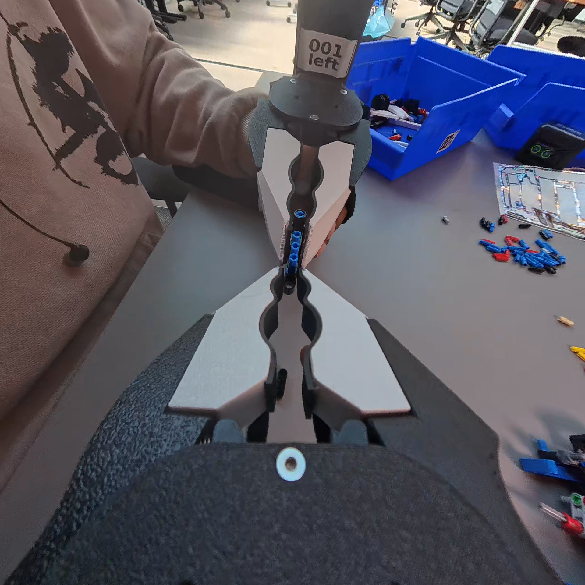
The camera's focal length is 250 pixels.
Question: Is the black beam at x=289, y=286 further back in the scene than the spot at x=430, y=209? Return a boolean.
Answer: false

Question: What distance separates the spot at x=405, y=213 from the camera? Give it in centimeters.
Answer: 34.0 cm

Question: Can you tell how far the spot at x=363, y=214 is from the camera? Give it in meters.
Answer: 0.330 m

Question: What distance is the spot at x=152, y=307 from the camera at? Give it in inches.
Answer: 8.9 in

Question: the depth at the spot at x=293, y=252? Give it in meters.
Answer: 0.140 m

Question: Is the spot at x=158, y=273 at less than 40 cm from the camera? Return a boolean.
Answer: true

